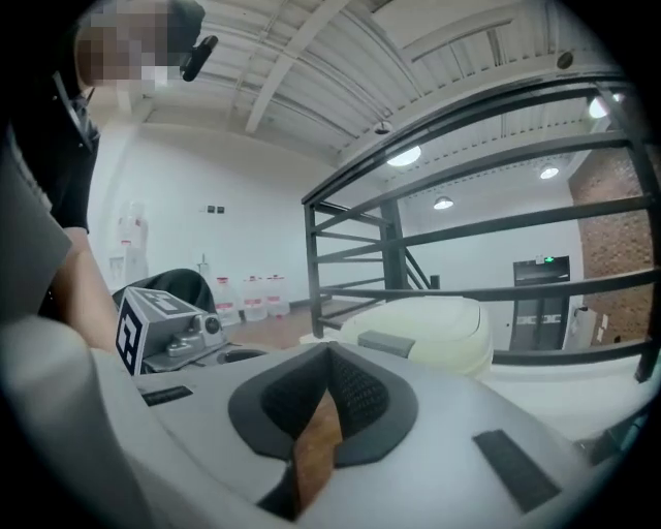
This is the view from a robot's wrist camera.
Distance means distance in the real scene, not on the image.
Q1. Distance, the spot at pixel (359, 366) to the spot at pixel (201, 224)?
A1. 2.42 m

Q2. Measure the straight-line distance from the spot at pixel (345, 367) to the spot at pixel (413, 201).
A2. 5.64 m

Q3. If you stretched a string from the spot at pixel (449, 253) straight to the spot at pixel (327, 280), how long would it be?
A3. 3.21 m

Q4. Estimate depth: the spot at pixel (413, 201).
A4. 4.57 m

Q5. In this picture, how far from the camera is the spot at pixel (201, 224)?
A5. 1.70 m

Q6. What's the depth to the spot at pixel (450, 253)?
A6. 3.40 m

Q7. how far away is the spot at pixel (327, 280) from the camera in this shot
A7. 2.77 m

